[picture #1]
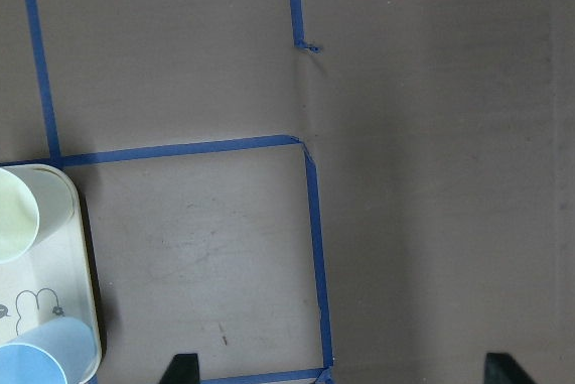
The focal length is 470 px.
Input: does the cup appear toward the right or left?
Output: Left.
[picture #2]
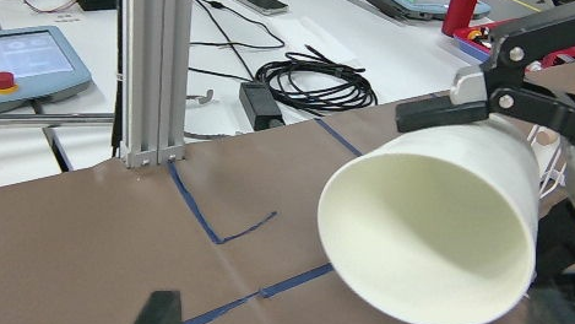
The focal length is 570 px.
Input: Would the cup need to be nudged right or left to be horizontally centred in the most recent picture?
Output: Left.
